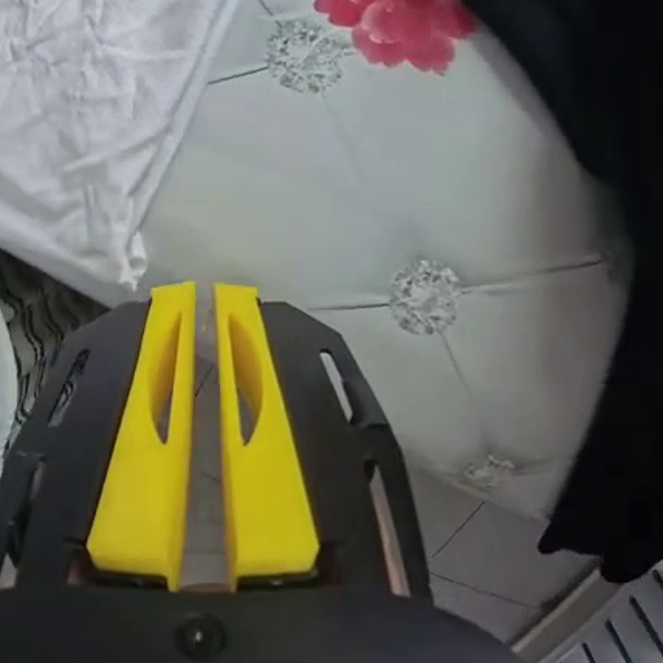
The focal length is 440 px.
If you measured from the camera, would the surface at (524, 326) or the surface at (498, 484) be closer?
surface at (524, 326)

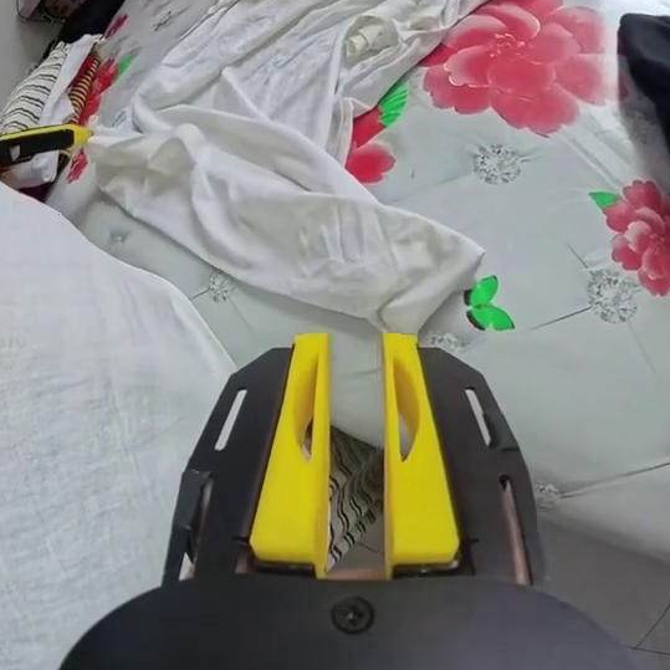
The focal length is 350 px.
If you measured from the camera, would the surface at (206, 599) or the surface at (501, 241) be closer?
surface at (206, 599)

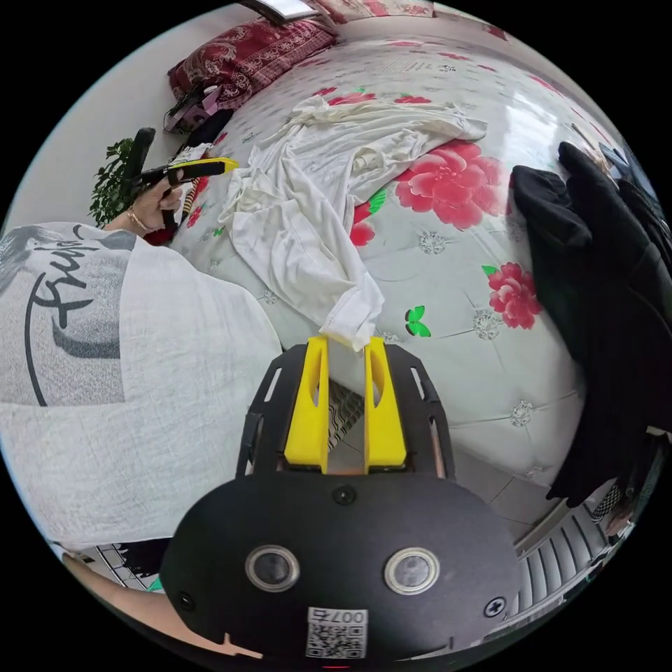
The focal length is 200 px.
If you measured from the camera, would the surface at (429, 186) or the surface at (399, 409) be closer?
surface at (399, 409)

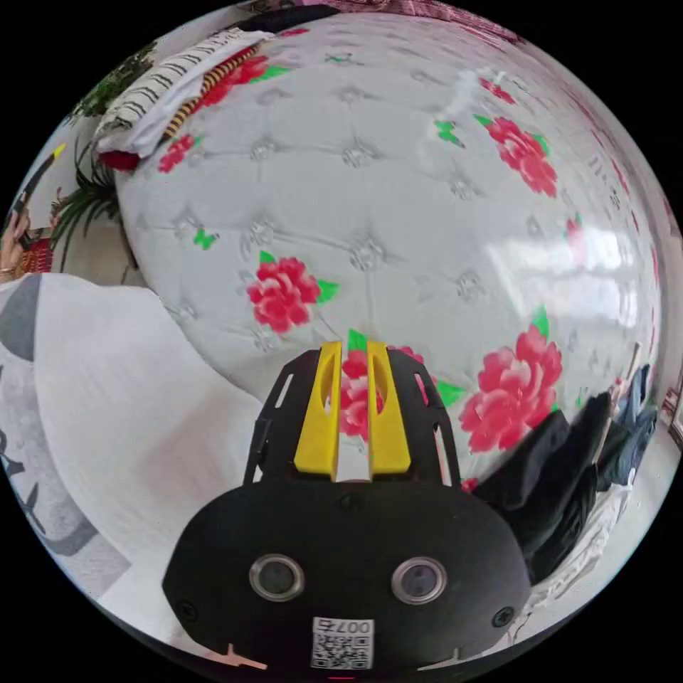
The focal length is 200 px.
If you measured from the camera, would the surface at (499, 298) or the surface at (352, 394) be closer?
surface at (352, 394)

